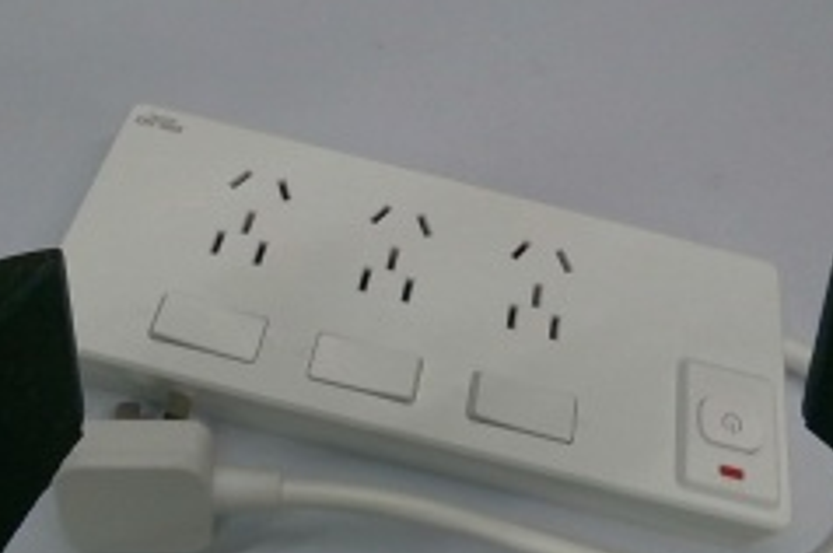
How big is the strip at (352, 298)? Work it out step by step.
Real span ≈ 20.9 cm
Edge pixels: (71, 228), (780, 405)
Span in pixels = √((780 - 71)² + (405 - 228)²) = 731 px
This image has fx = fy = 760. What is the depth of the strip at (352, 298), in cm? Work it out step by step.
Depth = focal length × real span / span in pixels = 760 × 20.9 / 731 = 21.7 cm
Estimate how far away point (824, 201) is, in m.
0.291
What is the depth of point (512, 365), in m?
0.214
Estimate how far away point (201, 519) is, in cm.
18.9
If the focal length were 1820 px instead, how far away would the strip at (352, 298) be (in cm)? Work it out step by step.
Depth = focal length × real span / span in pixels = 1820 × 20.9 / 731 = 52.0 cm
